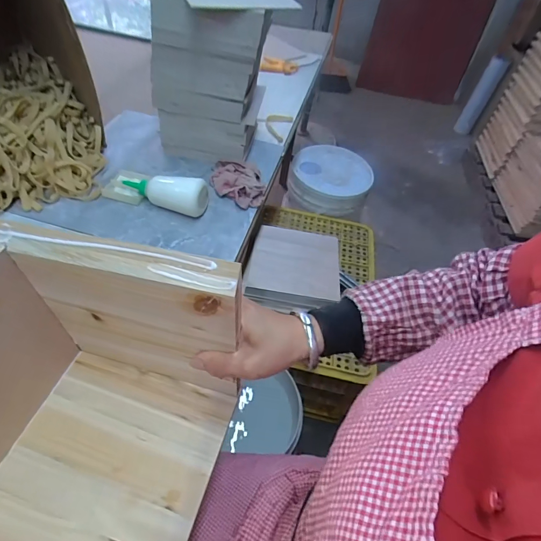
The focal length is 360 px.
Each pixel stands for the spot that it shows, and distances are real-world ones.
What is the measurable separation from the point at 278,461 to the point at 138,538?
0.757ft

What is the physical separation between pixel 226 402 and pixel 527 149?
1968 mm

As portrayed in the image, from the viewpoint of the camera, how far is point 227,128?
2.221 feet

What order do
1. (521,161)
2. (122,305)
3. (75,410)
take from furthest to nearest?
(521,161) → (75,410) → (122,305)

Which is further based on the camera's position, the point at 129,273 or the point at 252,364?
the point at 252,364

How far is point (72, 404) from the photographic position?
0.386 metres

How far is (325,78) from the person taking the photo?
2.510m

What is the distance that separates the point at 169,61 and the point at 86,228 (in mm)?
318

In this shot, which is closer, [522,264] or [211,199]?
[522,264]

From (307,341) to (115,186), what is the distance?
494 mm

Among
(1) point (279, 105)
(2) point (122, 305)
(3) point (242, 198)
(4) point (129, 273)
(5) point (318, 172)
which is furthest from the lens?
(5) point (318, 172)

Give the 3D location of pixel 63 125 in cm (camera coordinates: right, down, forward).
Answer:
(-39.6, -27.7, 65.4)

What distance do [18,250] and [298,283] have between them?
0.526 m

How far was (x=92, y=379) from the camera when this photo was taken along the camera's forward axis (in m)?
0.407

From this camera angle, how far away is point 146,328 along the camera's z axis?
33.9cm

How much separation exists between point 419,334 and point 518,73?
2132 millimetres

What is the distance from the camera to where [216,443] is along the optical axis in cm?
38.4

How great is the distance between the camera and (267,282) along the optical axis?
72.5 centimetres

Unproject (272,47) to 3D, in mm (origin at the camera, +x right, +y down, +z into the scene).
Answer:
(7, -770, 1214)

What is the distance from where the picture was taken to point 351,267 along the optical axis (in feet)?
3.795

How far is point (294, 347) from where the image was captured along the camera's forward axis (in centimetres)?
33.8

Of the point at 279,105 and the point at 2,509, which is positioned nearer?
the point at 2,509

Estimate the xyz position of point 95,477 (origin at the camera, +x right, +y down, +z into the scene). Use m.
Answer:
(-0.174, 0.205, 0.349)
